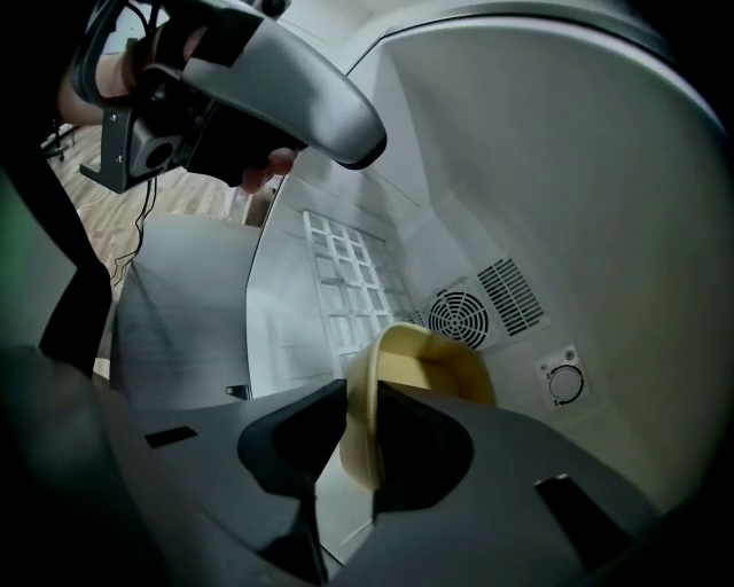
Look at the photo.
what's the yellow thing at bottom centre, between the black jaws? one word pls Bin
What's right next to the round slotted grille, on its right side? A rectangular slotted vent is right next to it.
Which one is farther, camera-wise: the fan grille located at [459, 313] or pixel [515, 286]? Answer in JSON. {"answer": "fan grille located at [459, 313]"}
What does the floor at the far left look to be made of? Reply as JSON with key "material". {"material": "wood"}
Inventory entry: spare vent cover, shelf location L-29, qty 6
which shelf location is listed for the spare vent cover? Shelf location L-29
